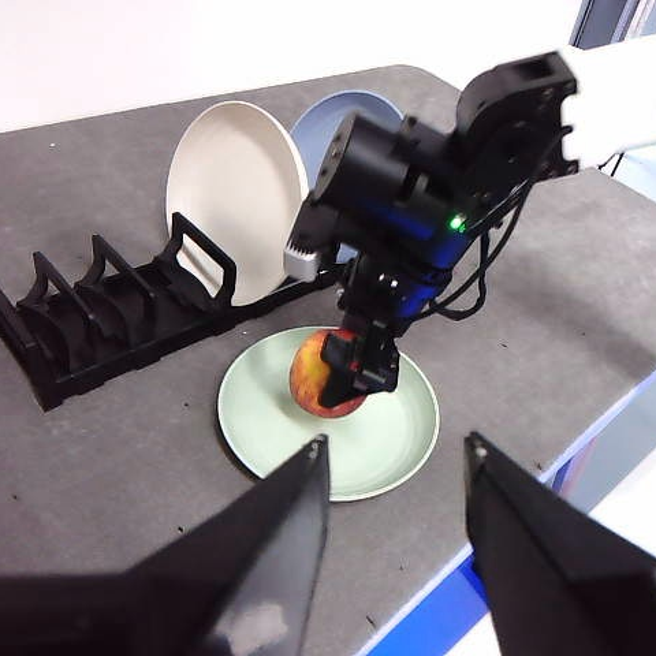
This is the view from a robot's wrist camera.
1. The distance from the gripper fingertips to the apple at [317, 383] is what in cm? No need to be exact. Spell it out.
thirty-nine centimetres
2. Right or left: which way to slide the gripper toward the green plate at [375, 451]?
left
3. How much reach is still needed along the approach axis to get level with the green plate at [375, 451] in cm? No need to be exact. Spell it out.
thirty-eight centimetres
